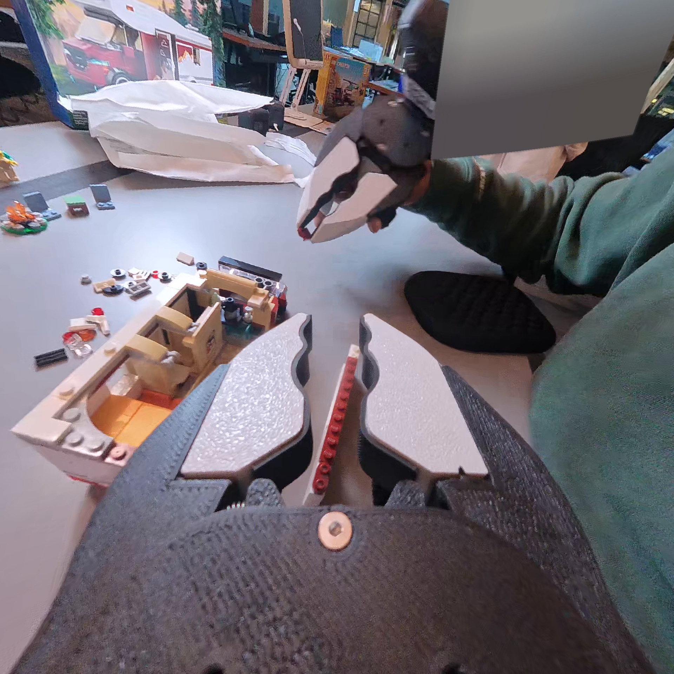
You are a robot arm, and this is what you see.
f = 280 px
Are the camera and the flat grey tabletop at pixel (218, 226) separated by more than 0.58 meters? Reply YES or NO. NO
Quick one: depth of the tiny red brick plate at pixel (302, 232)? about 0.265 meters
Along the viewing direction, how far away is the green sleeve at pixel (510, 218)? about 0.347 meters
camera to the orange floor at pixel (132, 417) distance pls about 0.137 meters
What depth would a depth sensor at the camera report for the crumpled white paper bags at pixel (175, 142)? about 0.415 meters
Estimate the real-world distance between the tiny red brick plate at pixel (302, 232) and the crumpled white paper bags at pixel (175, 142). about 0.317 meters
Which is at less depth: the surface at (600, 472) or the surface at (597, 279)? the surface at (600, 472)
